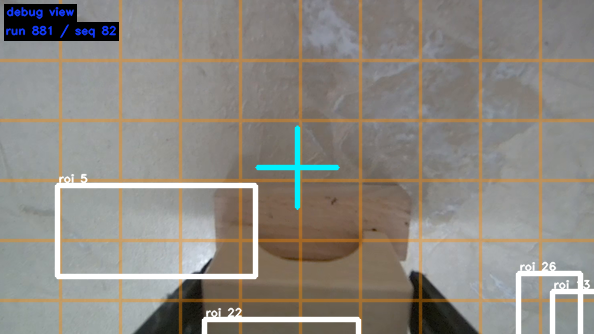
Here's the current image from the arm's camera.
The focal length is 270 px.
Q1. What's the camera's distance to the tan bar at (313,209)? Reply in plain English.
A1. The picture puts the tan bar at (313,209) at a depth of 4.0 in.

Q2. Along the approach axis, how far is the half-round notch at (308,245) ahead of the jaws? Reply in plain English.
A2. To be level with the half-round notch at (308,245), the gripper must still advance 0.6 in.

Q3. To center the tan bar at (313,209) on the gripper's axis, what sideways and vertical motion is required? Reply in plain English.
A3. In the plane normal to the approach direction, the tool must move to align with the tan bar at (313,209) by 0.2 in to the right and 0.8 in up.

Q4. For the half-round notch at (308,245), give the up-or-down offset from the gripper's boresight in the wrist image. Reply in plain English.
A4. In the end effector frame, the vertical misalignment between the approach axis and the half-round notch at (308,245) is 0.2 in up.

